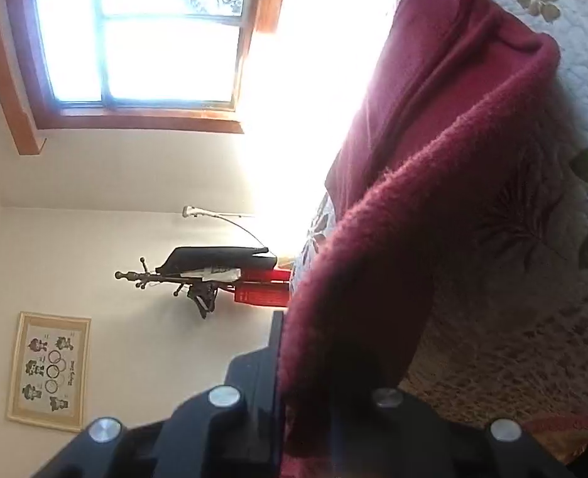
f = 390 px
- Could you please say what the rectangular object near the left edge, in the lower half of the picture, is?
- A framed picture
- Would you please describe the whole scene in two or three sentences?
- This is a sideways view of a bright room, with a gripper at the bottom edge close to a dark red, fuzzy cloth. The cloth lies over a pale patterned covering on the right. Beyond it are pale walls, a sunlit window with a wooden frame and a dark stand with things hanging on it.
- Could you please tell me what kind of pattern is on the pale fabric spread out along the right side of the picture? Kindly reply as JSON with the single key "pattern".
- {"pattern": "flowers and leaves"}
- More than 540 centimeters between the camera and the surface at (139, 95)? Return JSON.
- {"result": false}
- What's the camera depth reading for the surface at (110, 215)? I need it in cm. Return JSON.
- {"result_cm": 318}
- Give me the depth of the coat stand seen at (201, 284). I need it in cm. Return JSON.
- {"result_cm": 267}
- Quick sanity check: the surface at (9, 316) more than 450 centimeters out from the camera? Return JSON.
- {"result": false}
